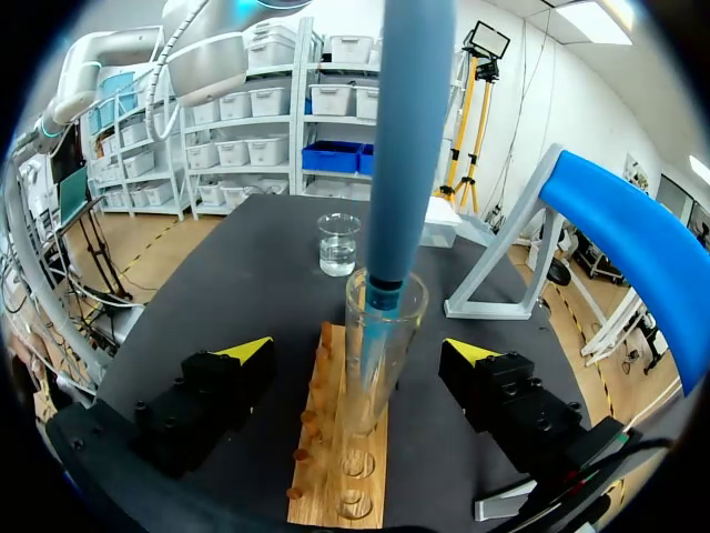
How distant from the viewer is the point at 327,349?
9.74 inches

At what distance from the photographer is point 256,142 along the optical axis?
1.561 m

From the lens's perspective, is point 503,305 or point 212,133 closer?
point 503,305

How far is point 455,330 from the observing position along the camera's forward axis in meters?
0.298

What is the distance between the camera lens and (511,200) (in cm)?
219.1

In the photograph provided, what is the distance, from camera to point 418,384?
0.231 meters

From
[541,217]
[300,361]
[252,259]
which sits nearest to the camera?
[300,361]

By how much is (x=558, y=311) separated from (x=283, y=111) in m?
2.798

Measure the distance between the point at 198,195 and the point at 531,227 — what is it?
12.716ft

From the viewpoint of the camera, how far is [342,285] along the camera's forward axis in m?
0.358

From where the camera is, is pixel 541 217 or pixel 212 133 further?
pixel 541 217

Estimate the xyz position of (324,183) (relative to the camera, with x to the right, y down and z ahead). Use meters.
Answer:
(-0.321, -0.683, 2.032)

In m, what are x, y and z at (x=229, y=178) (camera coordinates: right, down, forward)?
(-1.319, -0.817, 1.998)

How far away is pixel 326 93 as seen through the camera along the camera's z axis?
1.296 m

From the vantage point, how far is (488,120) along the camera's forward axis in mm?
1729

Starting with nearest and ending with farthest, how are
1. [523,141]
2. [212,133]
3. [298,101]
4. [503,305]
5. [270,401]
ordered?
[270,401] → [503,305] → [298,101] → [523,141] → [212,133]

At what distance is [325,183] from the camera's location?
2.027 metres

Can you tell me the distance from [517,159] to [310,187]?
216.2cm

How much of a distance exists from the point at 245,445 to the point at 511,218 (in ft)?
1.250

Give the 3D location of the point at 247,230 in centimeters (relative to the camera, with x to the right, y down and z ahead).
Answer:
(-24.4, -6.3, 46.8)

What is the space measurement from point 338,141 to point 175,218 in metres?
1.995

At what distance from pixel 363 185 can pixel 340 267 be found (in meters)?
1.812

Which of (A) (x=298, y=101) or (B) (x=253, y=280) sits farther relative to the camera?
(A) (x=298, y=101)
